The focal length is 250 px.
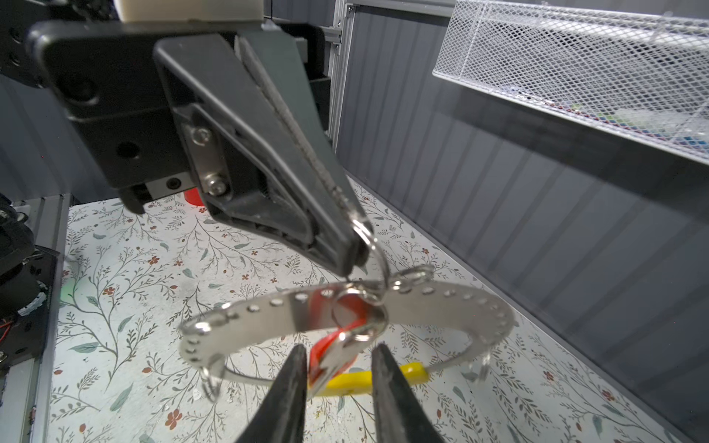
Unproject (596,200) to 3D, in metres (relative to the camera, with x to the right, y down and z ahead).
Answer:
(0.430, -0.024, 0.417)

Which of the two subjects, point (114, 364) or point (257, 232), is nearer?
point (257, 232)

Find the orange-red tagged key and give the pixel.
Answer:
(326, 356)

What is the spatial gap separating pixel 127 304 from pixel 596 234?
31.48 inches

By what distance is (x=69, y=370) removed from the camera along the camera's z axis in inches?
12.93

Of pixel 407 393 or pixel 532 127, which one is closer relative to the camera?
pixel 407 393

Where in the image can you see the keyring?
(441,303)

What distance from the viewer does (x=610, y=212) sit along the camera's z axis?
16.04 inches

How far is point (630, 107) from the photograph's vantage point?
1.011 feet

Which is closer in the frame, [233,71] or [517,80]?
[233,71]

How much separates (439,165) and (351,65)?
0.428 metres

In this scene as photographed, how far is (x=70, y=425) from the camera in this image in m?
0.288

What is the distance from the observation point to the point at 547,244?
0.488 metres

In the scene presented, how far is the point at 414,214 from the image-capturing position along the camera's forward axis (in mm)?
738

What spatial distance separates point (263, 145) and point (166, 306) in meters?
0.469

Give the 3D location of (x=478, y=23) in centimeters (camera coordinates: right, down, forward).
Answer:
(22.0, -28.9, 39.7)

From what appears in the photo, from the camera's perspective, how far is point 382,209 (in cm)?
73.5

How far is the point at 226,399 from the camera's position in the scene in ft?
1.084

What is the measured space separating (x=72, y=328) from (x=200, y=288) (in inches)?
6.71
